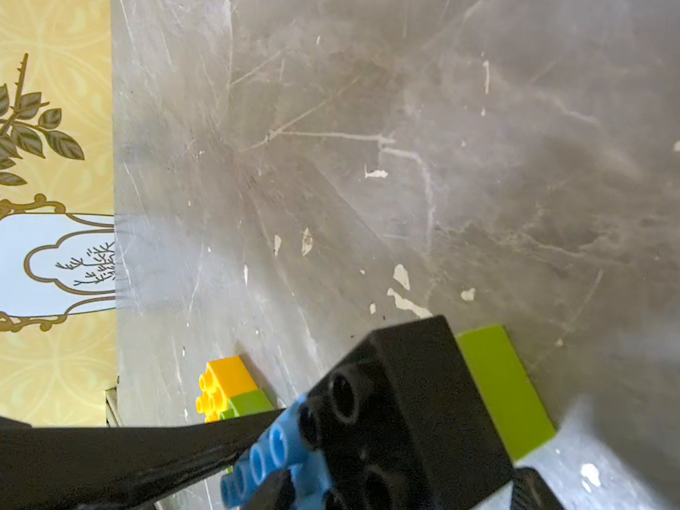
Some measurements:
**Question:** How far into the scene is point (15, 330), counting from the camera?
**Answer:** 0.594m.

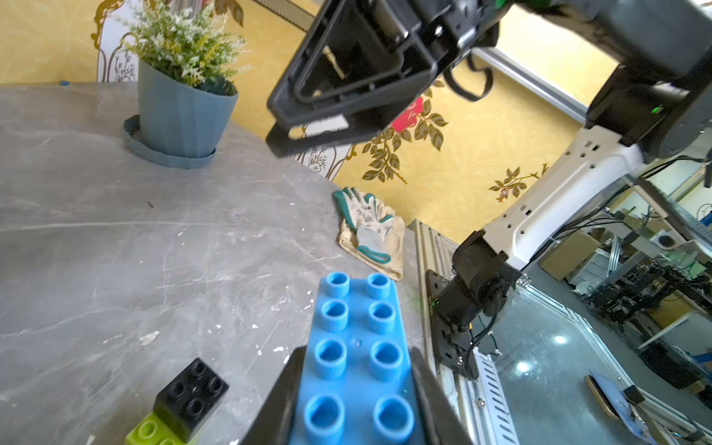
**Question:** How far into the scene is point (257, 214), counting from the camera?
**Answer:** 0.450m.

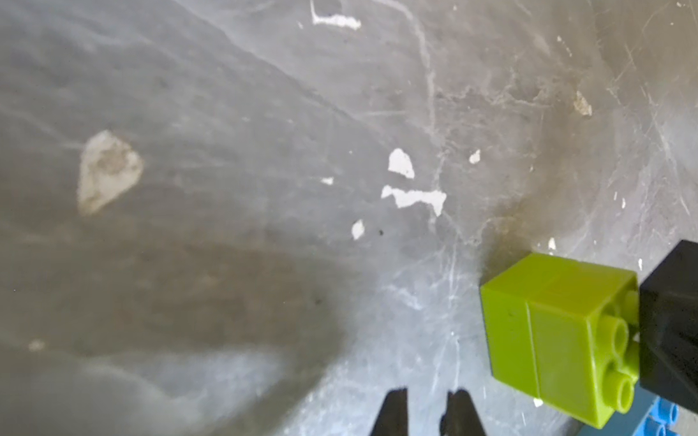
**Question:** How far into the scene is point (50, 402), counting from the camera?
**Answer:** 0.083m.

